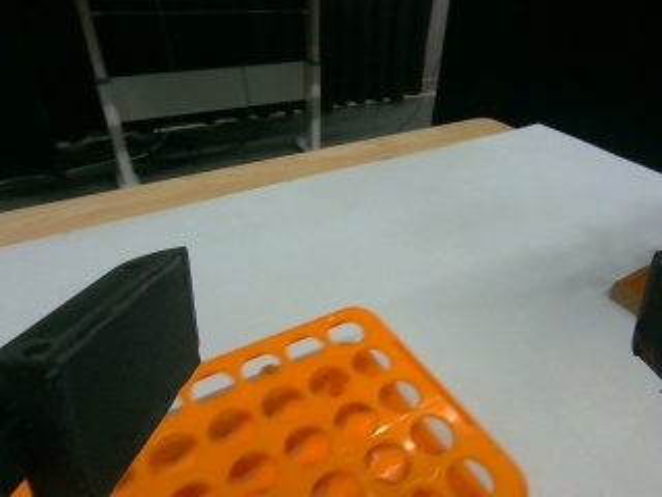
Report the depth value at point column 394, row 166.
0.499 m

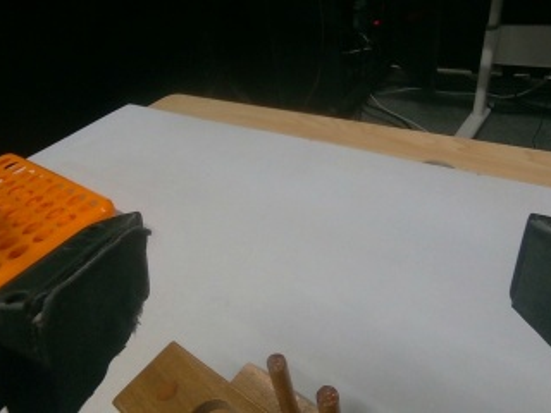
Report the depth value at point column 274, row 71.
1.623 m

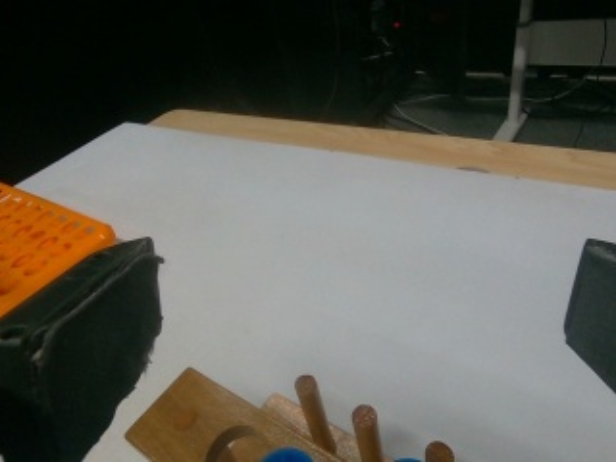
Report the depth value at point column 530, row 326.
0.256 m

